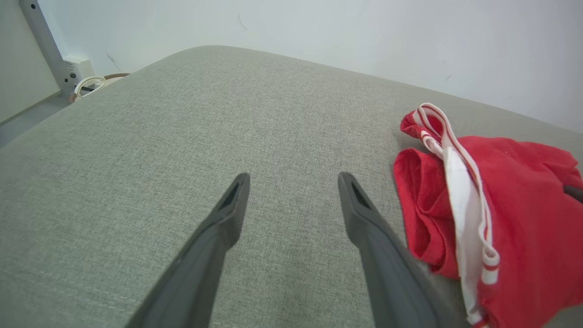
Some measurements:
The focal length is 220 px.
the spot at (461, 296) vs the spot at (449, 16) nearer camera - the spot at (461, 296)
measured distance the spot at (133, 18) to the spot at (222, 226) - 782 mm
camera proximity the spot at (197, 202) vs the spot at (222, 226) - the spot at (222, 226)
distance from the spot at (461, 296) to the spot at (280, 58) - 397 mm
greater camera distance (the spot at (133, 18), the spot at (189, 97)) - the spot at (133, 18)
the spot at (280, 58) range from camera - 399 mm
